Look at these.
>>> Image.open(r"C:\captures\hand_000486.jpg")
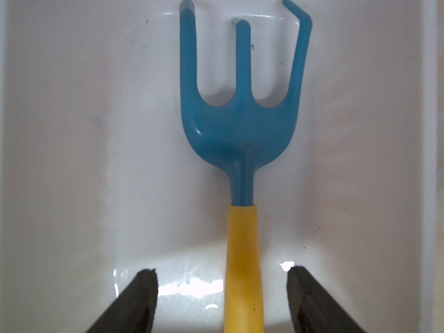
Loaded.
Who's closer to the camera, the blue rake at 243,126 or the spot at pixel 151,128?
blue rake at 243,126

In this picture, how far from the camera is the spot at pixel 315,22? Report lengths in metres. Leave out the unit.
0.127

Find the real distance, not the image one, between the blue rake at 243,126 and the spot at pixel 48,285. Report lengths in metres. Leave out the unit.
0.116

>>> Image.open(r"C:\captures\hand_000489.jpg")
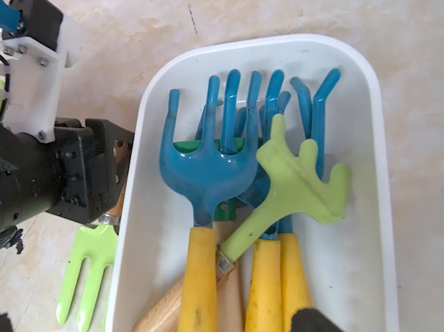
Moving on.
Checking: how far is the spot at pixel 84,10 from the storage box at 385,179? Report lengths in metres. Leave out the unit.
0.399

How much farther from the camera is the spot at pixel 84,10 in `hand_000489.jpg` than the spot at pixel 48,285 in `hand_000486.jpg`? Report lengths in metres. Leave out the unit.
0.293

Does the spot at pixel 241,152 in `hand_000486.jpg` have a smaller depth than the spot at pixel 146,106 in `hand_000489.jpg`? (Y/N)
Y

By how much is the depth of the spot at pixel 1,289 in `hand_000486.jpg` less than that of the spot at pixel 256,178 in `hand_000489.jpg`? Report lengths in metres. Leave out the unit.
0.147

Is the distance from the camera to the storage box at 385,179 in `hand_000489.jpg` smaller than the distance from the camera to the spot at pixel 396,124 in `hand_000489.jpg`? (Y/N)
Y

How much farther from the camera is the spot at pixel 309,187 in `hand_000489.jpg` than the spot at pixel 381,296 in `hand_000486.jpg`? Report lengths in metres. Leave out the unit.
0.125

